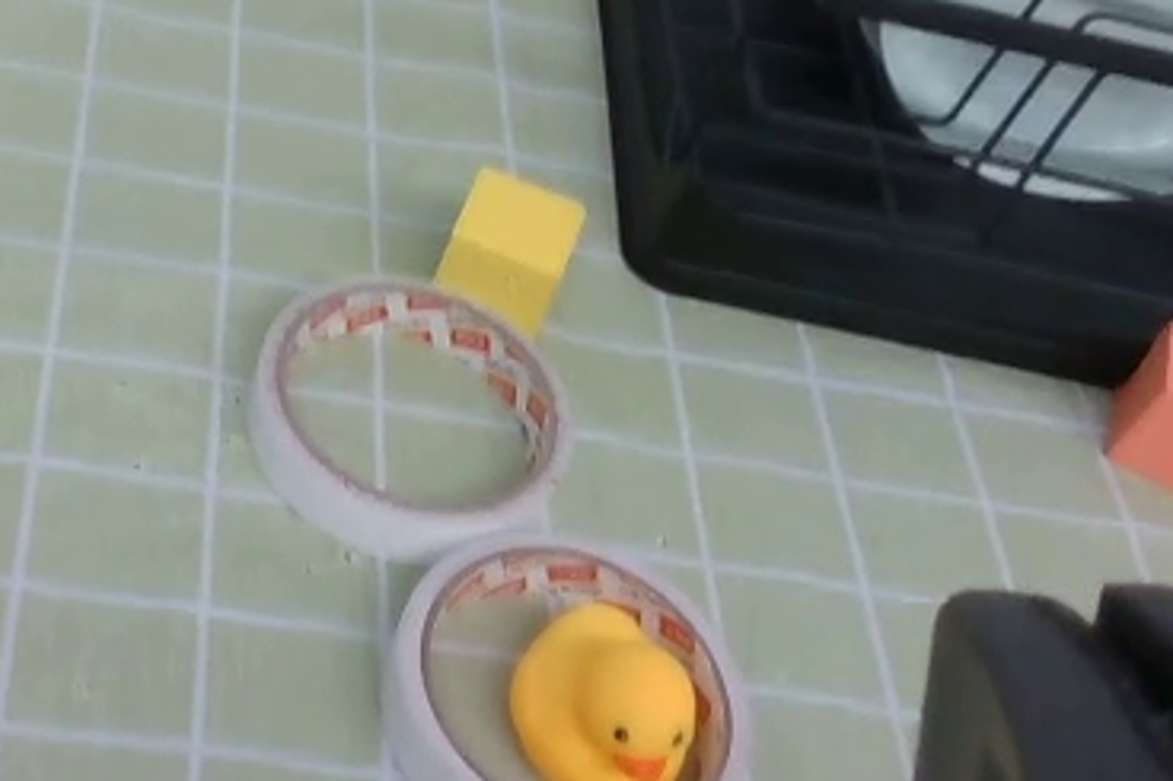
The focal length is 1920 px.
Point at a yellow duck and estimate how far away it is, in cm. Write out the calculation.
Location: (600, 699)
Endpoints: (541, 773), (662, 652)
Size in the image = √((662 - 541)² + (773 - 652)²) = 171 px
Actual size ≈ 4.3 cm
Distance = focal length × actual size / size in the image = 1920 × 4.3 / 171 = 48.3 cm
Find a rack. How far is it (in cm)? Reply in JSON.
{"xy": [782, 189], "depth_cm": 64.8}
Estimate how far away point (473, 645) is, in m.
0.52
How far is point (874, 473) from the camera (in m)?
0.60
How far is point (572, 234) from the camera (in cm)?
58.7
